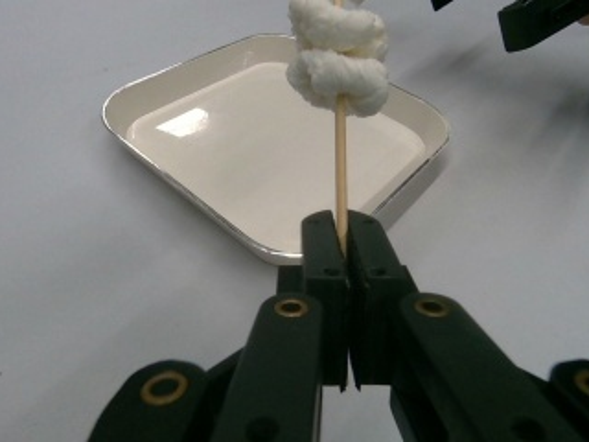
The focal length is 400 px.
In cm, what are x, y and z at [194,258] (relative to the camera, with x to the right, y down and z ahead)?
(-4.3, 1.6, 17.3)

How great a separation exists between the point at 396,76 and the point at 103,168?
0.696 ft

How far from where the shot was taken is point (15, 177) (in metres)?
0.191

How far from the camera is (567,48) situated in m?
0.363

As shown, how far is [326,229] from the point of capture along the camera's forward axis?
0.319 ft

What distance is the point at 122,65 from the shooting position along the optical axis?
26.5 cm

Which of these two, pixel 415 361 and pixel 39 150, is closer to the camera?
pixel 415 361

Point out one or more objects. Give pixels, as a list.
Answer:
- thin wooden skewer (341, 166)
- shallow cream tray (183, 185)

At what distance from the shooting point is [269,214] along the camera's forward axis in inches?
7.53

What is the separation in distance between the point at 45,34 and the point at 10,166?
138mm

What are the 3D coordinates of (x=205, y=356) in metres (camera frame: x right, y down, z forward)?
(-0.033, 0.050, 0.146)

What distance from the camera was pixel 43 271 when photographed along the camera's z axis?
16.1 cm

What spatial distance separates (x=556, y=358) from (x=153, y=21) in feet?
1.101

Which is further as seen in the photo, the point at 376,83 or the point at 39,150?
the point at 39,150

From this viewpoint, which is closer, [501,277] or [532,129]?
[501,277]

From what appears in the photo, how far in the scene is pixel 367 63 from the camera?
113 mm

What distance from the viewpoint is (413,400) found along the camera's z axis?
0.227ft

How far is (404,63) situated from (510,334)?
224mm
